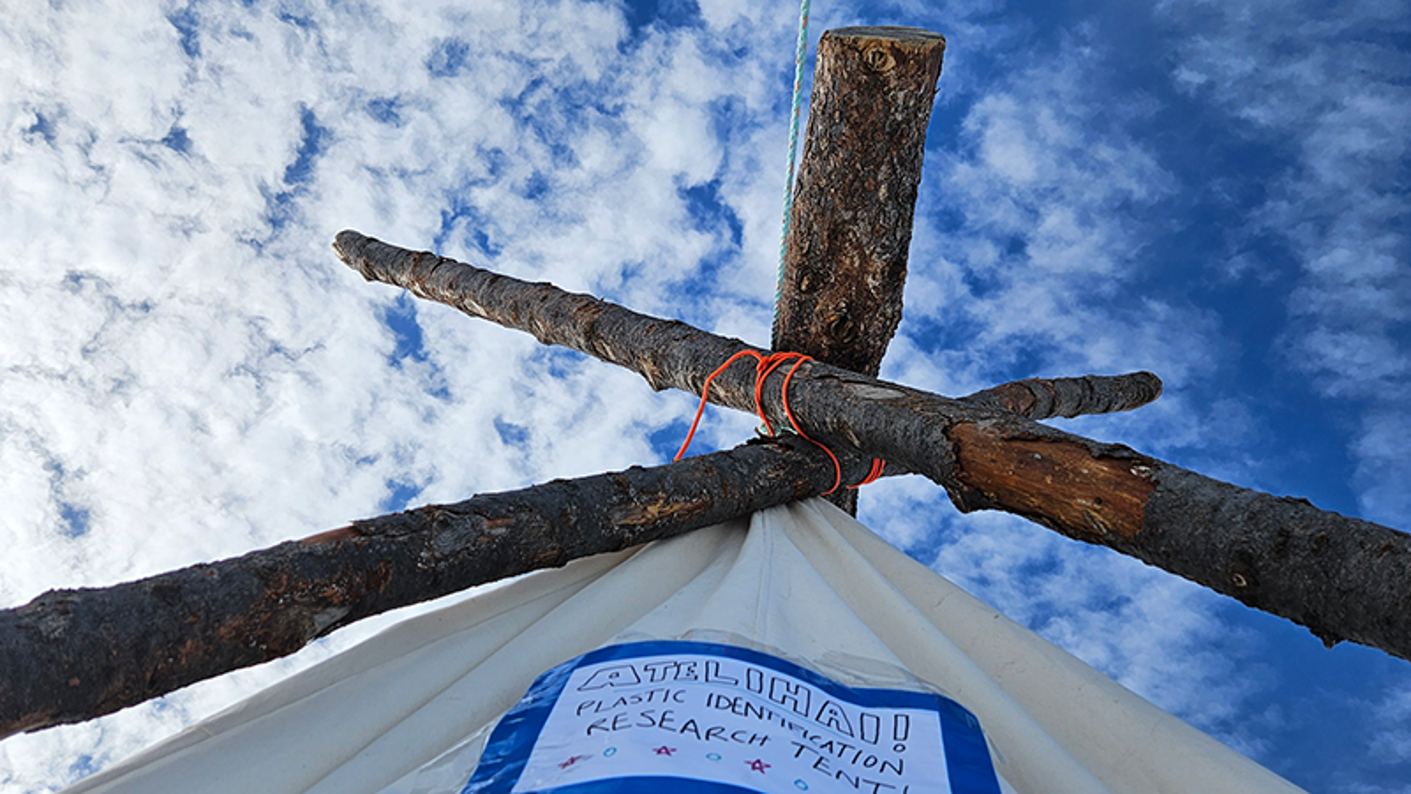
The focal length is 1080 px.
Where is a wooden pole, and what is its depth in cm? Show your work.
Pixel: (858, 196)
Edges: (829, 496), (886, 27)
Apparent size = √((886 - 829)² + (496 - 27)²) = 472 px
Actual size ≈ 54.7 cm
Depth = focal length × actual size / apparent size = 1080 × 54.7 / 472 = 125.2 cm
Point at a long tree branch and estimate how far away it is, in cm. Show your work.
Pixel: (1071, 396)
Edges: (962, 399), (1159, 390)
Apparent size = √((1159 - 962)² + (399 - 390)²) = 197 px
Actual size ≈ 30.2 cm
Depth = focal length × actual size / apparent size = 1080 × 30.2 / 197 = 165.6 cm
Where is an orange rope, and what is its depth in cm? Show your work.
Pixel: (783, 396)
Edges: (716, 369), (880, 475)
Apparent size = √((880 - 716)² + (475 - 369)²) = 195 px
Actual size ≈ 22.2 cm
Depth = focal length × actual size / apparent size = 1080 × 22.2 / 195 = 123.0 cm
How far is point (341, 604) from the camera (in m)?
0.85
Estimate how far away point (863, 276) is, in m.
1.29
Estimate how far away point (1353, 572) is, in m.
0.76
